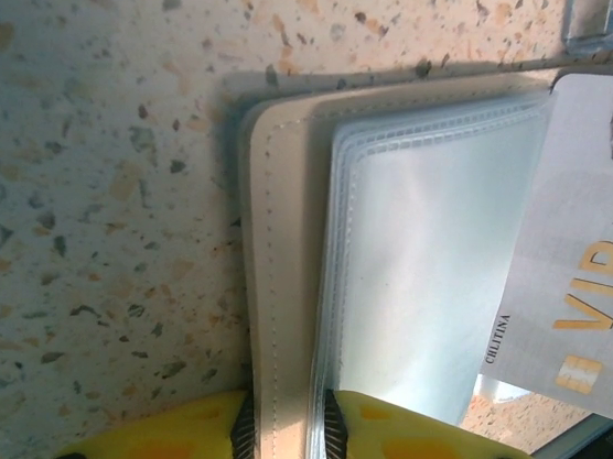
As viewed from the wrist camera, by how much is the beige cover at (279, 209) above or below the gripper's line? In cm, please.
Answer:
up: 4.8
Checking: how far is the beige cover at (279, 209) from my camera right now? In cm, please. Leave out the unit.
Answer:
6.8
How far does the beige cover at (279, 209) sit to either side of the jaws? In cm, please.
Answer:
left: 0.2
